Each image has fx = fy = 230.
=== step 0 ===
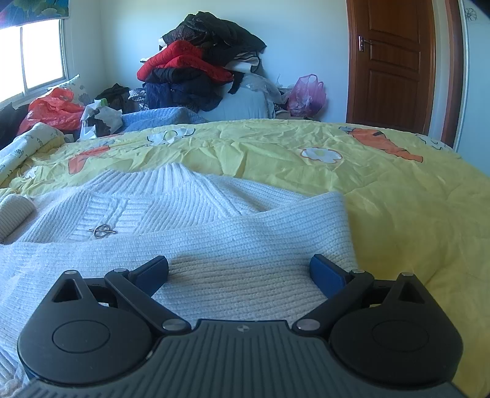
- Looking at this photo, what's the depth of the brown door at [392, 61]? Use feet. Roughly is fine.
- Its depth is about 5 ft.
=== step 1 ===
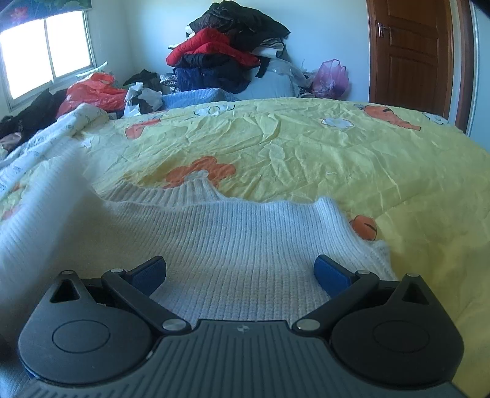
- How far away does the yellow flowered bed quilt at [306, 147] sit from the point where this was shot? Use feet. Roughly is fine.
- About 1 ft.
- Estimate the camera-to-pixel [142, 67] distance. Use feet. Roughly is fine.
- I'd estimate 7 ft.
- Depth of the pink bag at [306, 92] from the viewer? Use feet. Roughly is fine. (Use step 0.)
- It's roughly 5 ft from the lens.
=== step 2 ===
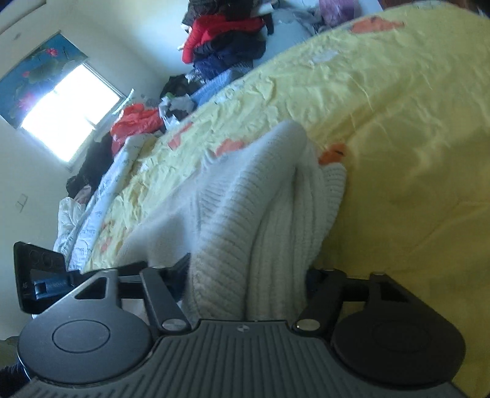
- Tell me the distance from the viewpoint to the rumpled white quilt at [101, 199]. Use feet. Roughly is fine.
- Somewhere near 2 ft.
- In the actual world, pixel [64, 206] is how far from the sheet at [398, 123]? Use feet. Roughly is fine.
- The distance is about 4 ft.
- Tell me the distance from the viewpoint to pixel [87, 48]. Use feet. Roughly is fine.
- Around 6 ft.
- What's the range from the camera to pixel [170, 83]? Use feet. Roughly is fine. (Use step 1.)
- I'd say 5 ft.
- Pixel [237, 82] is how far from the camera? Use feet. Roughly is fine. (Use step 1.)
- 5 ft, roughly.
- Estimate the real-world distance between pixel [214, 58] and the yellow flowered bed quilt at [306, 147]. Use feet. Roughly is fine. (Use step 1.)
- Roughly 5 ft.
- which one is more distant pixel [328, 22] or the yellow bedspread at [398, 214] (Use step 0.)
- Pixel [328, 22] is the farther one.
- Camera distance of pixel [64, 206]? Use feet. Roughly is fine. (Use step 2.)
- Close to 3 ft.
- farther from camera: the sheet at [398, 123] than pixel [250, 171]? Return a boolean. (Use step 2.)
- true
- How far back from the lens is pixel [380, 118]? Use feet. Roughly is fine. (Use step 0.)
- Close to 6 ft.
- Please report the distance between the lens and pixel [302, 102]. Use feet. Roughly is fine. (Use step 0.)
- I'd estimate 5 ft.
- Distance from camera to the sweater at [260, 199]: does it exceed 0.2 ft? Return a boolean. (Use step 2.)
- true
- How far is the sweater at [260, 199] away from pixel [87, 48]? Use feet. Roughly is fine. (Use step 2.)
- About 11 ft, straight-line.
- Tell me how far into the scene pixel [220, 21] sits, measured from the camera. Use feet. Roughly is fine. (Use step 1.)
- Pixel [220, 21] sits about 4 ft away.
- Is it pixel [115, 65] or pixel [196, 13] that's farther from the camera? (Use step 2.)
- Pixel [115, 65] is the more distant one.
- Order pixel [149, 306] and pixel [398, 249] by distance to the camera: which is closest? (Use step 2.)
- Pixel [149, 306], it seems.
